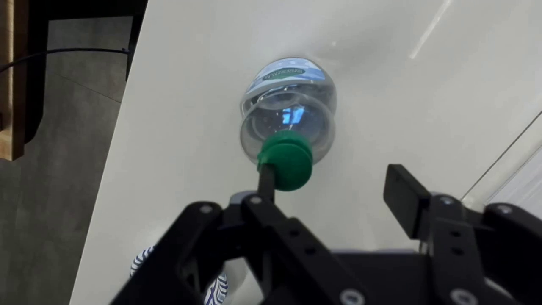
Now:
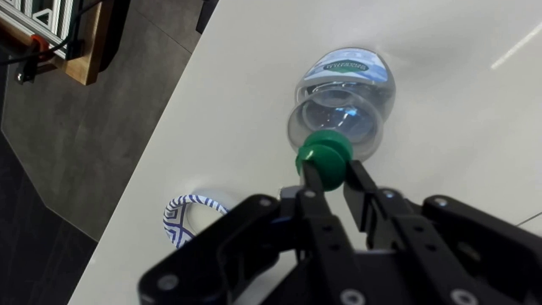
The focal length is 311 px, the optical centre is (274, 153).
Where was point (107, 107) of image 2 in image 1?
[46, 182]
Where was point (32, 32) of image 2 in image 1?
out of view
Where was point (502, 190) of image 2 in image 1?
[453, 159]
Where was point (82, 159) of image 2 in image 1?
[27, 245]
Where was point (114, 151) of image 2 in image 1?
[63, 226]
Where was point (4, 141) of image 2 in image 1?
out of view
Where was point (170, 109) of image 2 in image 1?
[113, 162]
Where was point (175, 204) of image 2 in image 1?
[140, 260]
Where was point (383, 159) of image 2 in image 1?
[341, 157]
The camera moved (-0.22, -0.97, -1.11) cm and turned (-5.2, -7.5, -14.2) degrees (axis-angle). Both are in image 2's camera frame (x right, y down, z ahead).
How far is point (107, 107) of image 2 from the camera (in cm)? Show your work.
Same point in image 1: (46, 182)
Lens distortion: small
With the camera's turn undone = (46, 182) rotated by (5.2, 7.5, 14.2) degrees = (106, 105)
Disparity in y = 105 - 107 = -2 px, too small to triangulate
Depth ~ 165.3 cm
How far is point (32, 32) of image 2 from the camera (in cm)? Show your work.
Same point in image 1: out of view, so can't triangulate
Depth ~ 57.9 cm
